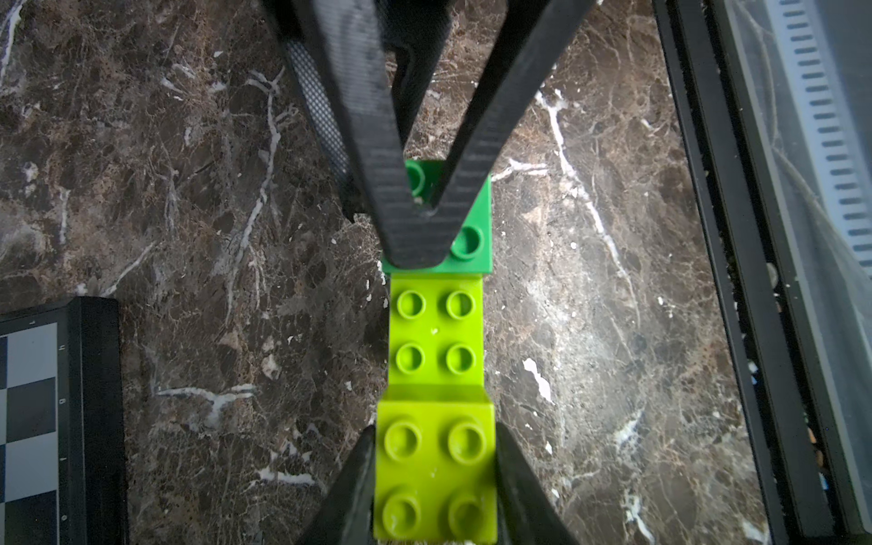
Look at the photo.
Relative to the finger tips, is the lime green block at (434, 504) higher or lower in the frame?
lower
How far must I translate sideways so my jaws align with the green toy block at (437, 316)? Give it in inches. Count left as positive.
-0.1
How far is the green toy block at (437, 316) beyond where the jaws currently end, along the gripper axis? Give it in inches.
0.7
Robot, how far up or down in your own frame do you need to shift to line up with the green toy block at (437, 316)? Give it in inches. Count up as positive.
+1.2
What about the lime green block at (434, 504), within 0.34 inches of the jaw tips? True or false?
false
